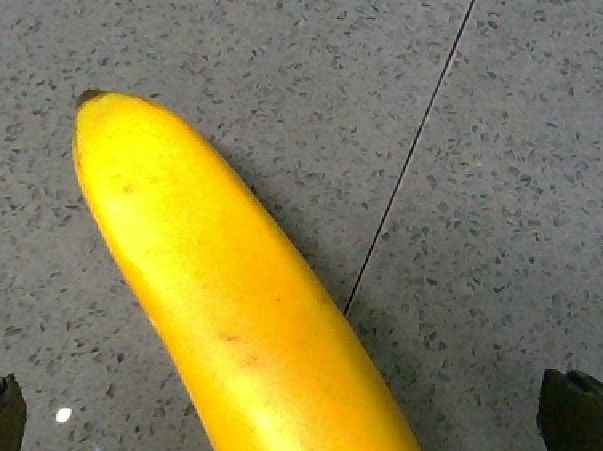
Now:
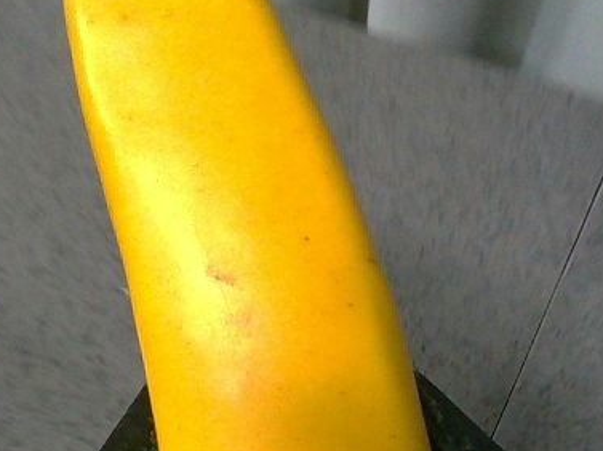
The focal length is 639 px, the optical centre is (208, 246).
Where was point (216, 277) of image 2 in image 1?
moved
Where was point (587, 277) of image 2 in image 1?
[477, 75]
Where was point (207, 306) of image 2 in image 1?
moved
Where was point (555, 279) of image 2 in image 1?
[435, 79]
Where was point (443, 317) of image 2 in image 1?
[283, 141]
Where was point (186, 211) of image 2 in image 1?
moved
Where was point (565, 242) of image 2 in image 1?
[448, 29]
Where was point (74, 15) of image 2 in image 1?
moved
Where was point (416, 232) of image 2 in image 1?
[247, 25]
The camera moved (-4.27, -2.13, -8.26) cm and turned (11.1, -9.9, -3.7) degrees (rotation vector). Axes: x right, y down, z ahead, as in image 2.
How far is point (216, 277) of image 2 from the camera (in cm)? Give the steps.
Same point in image 1: it moved, so can't triangulate
Depth by eye ≈ 7.4 cm
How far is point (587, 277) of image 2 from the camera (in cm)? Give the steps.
Same point in image 1: (477, 75)
Lens distortion: small
With the camera's turn undone = (477, 75) rotated by (-11.1, 9.9, 3.7) degrees = (615, 215)
Shift in y = 215 − 277 = -62 px
Pixels from centre = 215 − 246 = -31 px
Depth = (focal length × move down − pixels from centre × move ahead) ÷ shift = (639 × (-2.13) − (-31) × (-8.26)) ÷ (-62) = (-1361.07 − 256.06) ÷ (-62) = -1617.13 ÷ (-62) = 26.1 cm
